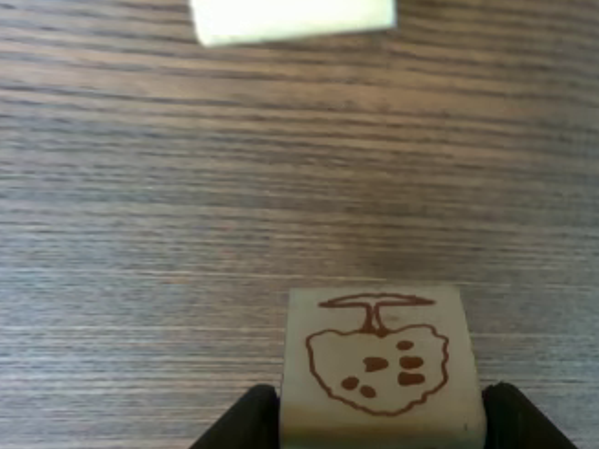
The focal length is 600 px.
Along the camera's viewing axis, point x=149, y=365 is 153 millimetres out.
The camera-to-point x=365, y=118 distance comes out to 127 millimetres.
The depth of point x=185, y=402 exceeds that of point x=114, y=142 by 27 millimetres.
